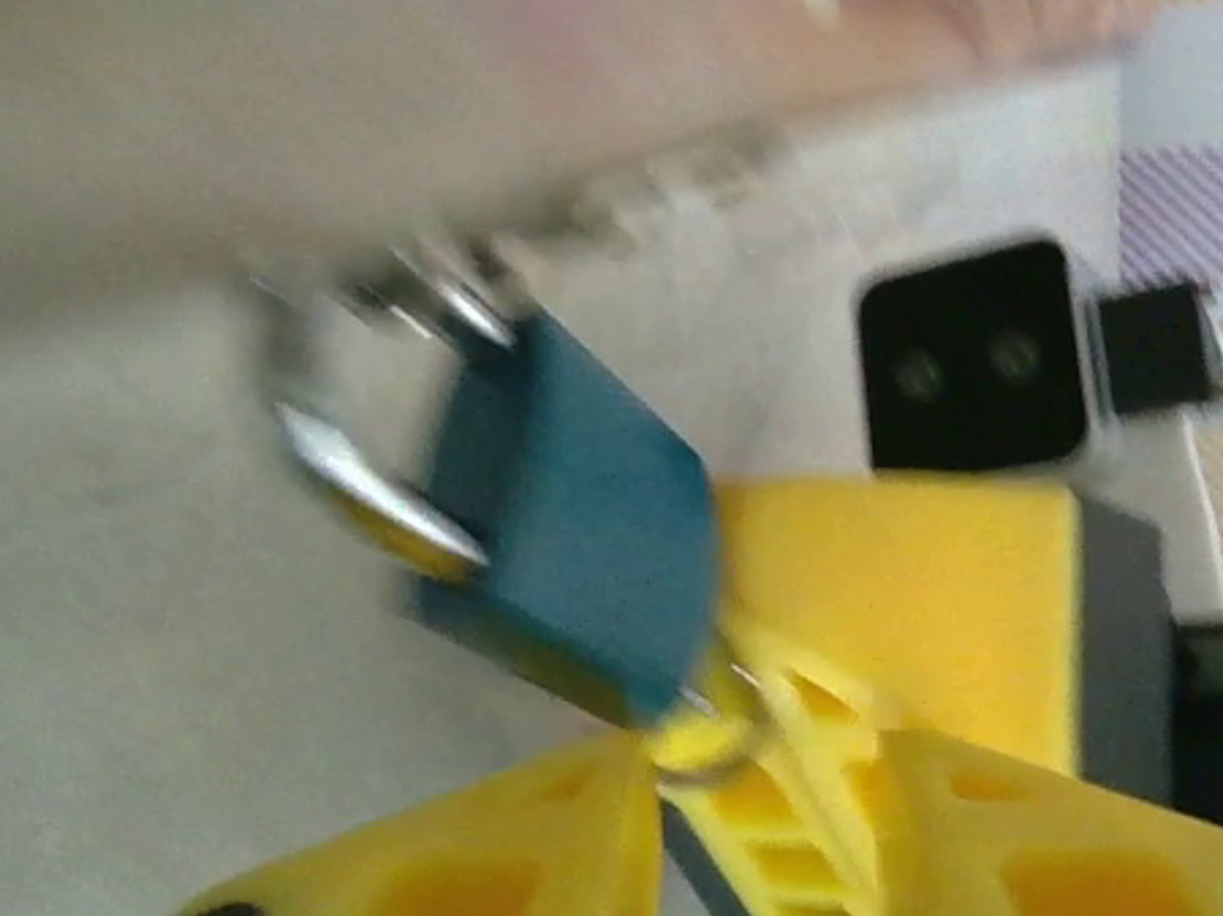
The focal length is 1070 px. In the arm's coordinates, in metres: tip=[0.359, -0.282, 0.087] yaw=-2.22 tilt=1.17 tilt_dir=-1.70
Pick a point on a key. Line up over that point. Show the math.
Key: pixel (699, 735)
Spot straight below the gripper: (245, 699)
Gap right in the picture ≈ 0.007 m
Gap up in the picture ≈ 0.001 m
Picture right, in the arm's axes = (cos(yaw), sin(yaw)) = (cos(-2.22), sin(-2.22)) = (-0.605, -0.797)
Picture up, in the arm's axes = (-sin(yaw), cos(yaw)) = (0.797, -0.605)
Move = gap right × picture right + gap up × picture up = 0.007 × (-0.605, -0.797) + 0.001 × (0.797, -0.605) = (-0.003, -0.006) m
Target = tip + move = (0.359, -0.282) + (-0.003, -0.006) = (0.356, -0.288) m
Distance to move = √((-0.003)² + (-0.006)²) = 0.007 m
Lined up before moving (within 0.02 m)? 0.007 < 0.02, so yes
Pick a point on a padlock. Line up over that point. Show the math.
Padlock: pixel (572, 517)
Spot straight below the gripper: (245, 699)
Gap right in the picture ≈ -0.015 m, after correcting for the viewing angle (in raw pixels, the point is right of the landing spot)
Gap up in the picture ≈ 0.025 m
Picture right, in the arm's axes = (cos(yaw), sin(yaw)) = (cos(-2.22), sin(-2.22)) = (-0.605, -0.797)
Picture up, in the arm's axes = (-sin(yaw), cos(yaw)) = (0.797, -0.605)
Move = gap right × picture right + gap up × picture up = -0.015 × (-0.605, -0.797) + 0.025 × (0.797, -0.605) = (0.029, -0.003) m
Target = tip + move = (0.359, -0.282) + (0.029, -0.003) = (0.388, -0.285) m
Distance to move = √(0.029² + (-0.003)²) = 0.029 m
Lined up before moving (within 0.02 m)? 0.029 ≥ 0.02, so no
